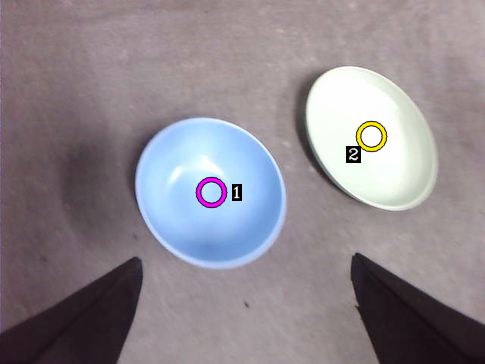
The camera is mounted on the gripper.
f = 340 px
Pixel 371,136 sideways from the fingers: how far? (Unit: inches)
My estimate is 6.6 inches right.

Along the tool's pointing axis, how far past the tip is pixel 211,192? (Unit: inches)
Close to 8.7 inches.

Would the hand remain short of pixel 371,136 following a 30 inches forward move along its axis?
no

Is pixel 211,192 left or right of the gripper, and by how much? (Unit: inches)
Best guess: 1.5 inches left.

